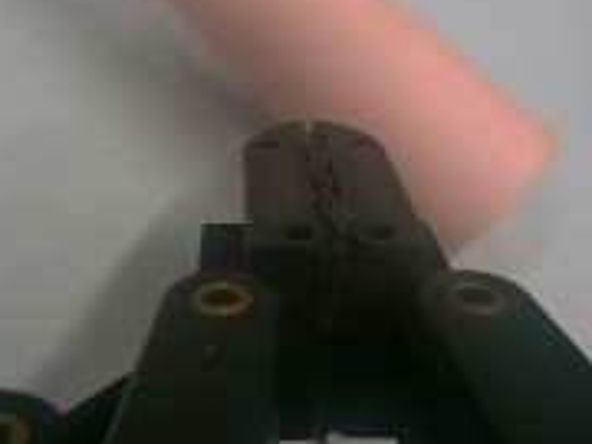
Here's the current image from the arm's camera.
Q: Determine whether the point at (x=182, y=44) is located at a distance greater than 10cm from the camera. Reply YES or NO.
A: YES
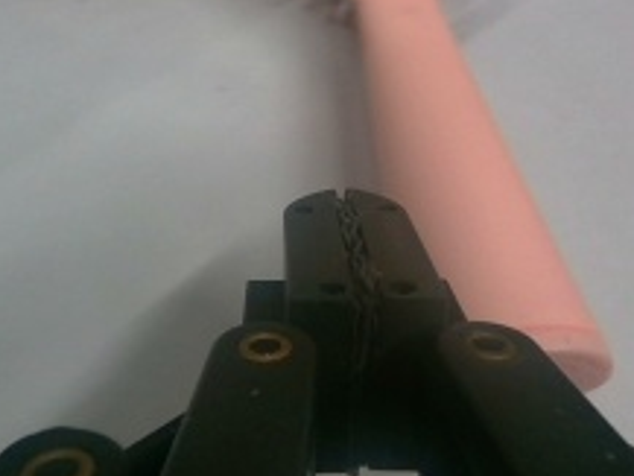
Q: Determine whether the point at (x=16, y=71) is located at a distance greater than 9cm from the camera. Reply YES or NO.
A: YES
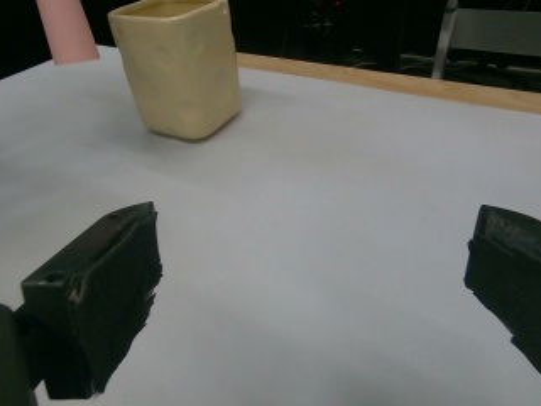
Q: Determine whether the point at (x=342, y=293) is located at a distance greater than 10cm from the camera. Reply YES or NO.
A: YES
